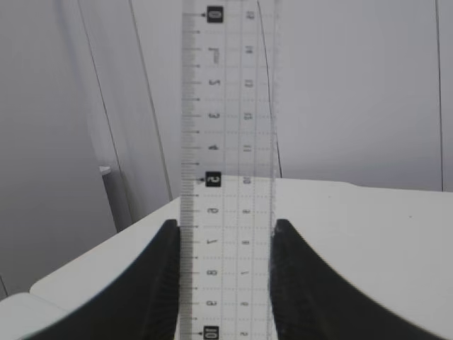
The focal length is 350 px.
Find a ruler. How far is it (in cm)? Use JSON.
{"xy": [228, 138], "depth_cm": 11.1}
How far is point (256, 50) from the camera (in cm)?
11.0
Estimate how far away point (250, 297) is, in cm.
11.2
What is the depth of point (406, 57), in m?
0.768
